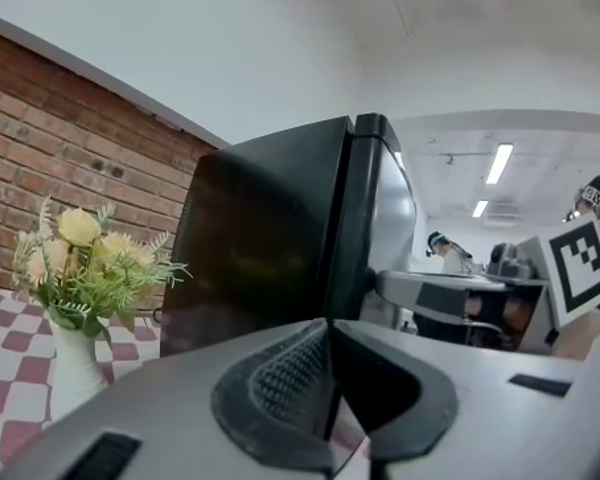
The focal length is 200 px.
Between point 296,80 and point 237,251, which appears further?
point 296,80

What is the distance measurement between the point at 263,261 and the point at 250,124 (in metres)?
0.752

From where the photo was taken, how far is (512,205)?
330.5cm

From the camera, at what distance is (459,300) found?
114 mm

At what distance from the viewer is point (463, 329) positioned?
137 millimetres

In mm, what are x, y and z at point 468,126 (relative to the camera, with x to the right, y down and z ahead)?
(1181, -798, 975)

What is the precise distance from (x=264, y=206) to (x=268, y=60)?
96.1cm

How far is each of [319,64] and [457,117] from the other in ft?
3.316

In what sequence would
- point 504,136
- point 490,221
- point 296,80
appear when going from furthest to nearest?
point 490,221
point 504,136
point 296,80

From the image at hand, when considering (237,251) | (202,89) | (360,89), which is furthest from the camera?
(360,89)

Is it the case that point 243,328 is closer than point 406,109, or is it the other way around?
point 243,328

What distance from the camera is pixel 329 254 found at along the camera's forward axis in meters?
0.180

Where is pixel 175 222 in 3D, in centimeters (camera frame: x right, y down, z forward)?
(-48.8, -5.8, 72.9)

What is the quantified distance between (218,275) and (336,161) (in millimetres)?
211

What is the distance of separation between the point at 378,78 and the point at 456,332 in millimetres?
1962

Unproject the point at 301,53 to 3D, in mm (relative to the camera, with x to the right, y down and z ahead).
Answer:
(-24, -1069, 874)

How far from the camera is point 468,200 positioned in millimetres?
3794

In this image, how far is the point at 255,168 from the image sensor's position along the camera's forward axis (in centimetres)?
26.3

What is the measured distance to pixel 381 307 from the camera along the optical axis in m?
0.194

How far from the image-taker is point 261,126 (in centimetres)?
79.5

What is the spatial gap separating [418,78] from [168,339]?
6.535 feet

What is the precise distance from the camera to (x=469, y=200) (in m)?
3.770

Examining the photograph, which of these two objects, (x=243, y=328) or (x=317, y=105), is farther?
(x=317, y=105)
